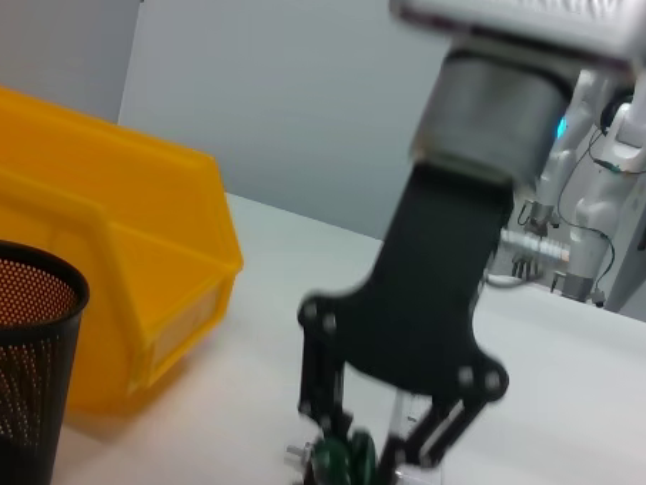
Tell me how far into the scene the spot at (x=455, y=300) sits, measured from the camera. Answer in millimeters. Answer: 341 mm
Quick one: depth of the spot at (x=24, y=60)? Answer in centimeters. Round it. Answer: 68 cm
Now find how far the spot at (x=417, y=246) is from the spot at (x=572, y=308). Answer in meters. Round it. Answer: 0.51 m
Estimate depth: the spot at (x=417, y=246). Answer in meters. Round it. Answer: 0.34 m
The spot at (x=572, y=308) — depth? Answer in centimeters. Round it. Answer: 81 cm
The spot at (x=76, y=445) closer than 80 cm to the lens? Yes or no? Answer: Yes
